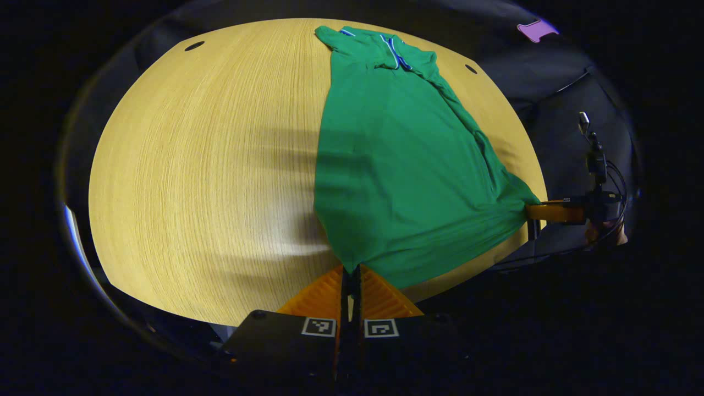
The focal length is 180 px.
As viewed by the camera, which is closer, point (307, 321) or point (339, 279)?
point (307, 321)

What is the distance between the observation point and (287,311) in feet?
0.246

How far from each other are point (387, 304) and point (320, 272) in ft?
0.296

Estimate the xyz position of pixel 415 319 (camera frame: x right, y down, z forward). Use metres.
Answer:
(0.031, 0.065, 0.062)

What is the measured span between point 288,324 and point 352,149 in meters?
0.178

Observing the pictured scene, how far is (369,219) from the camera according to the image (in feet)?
0.574

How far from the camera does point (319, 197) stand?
0.544 ft

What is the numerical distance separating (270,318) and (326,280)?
6.0 cm

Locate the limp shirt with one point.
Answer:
[396, 165]

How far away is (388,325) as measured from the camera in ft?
0.199

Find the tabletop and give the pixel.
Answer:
(209, 165)

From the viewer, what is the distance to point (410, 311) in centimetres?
7.7

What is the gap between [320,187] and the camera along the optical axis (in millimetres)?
167

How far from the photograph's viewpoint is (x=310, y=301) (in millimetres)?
88

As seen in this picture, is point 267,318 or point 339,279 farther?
point 339,279

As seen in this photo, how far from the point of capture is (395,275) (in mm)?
177

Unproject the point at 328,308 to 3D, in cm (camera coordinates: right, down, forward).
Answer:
(-1.3, 7.1, 8.4)

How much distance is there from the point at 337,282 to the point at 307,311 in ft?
0.125
